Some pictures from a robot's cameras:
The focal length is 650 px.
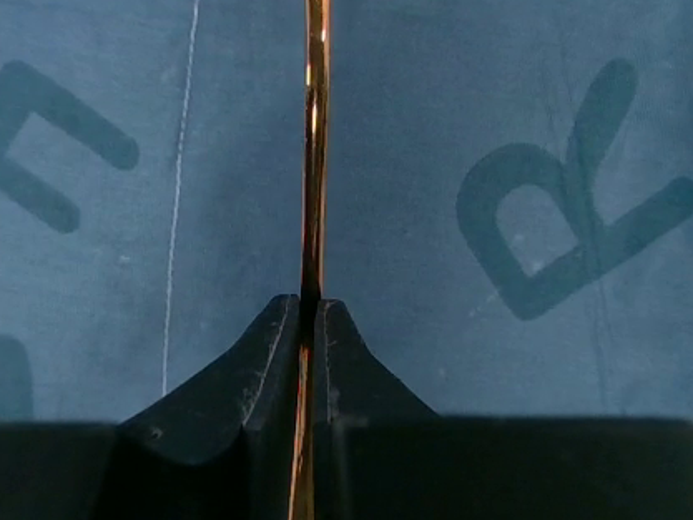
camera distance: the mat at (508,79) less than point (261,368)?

No.

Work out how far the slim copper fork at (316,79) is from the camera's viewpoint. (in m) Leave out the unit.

0.151

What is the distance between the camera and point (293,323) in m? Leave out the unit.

0.125

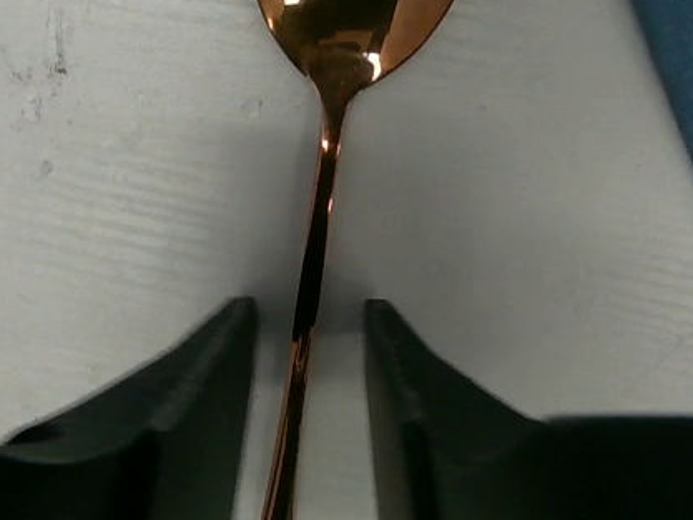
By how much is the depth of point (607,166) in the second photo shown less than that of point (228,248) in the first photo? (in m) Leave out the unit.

0.027

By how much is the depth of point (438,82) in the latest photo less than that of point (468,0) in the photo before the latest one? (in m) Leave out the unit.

0.023

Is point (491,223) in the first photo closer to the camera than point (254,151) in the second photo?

No.

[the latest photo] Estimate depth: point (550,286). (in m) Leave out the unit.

0.148

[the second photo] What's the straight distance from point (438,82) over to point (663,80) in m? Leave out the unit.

0.046

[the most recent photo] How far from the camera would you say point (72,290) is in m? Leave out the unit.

0.147

